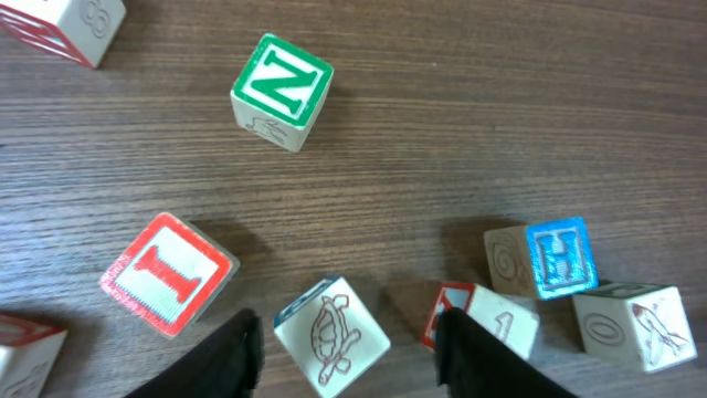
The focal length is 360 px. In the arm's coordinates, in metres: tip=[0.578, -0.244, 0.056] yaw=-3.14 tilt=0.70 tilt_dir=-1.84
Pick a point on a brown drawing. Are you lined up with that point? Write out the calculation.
Brown drawing: at (335, 338)
Spot straight below the gripper: (332, 315)
Offset right in the image ≈ 0.001 m
Offset up in the image ≈ -0.008 m
Image right, in the arm's axes = (cos(yaw), sin(yaw)) = (cos(-3.14), sin(-3.14)) = (-1.000, -0.002)
Image up, in the arm's axes = (-sin(yaw), cos(yaw)) = (0.002, -1.000)
Move = offset right × image right + offset up × image up = 0.001 × (-1.000, -0.002) + (-0.008) × (0.002, -1.000) = (-0.001, 0.008) m
New position = tip + move = (0.578, -0.244) + (-0.001, 0.008) = (0.577, -0.236) m
Length of the move = √((-0.001)² + 0.008²) = 0.008 m
Lined up (within 0.02 m)? 0.008 < 0.02, so yes
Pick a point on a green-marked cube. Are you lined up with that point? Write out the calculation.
Green-marked cube: at (281, 87)
Spot straight below the gripper: (332, 315)
Offset right in the image ≈ -0.022 m
Offset up in the image ≈ 0.082 m
Image right, in the arm's axes = (cos(yaw), sin(yaw)) = (cos(-3.14), sin(-3.14)) = (-1.000, -0.002)
Image up, in the arm's axes = (-sin(yaw), cos(yaw)) = (0.002, -1.000)
Move = offset right × image right + offset up × image up = -0.022 × (-1.000, -0.002) + 0.082 × (0.002, -1.000) = (0.022, -0.082) m
New position = tip + move = (0.578, -0.244) + (0.022, -0.082) = (0.600, -0.326) m
Length of the move = √(0.022² + (-0.082)²) = 0.085 m
Lined up (within 0.02 m)? 0.085 ≥ 0.02, so no
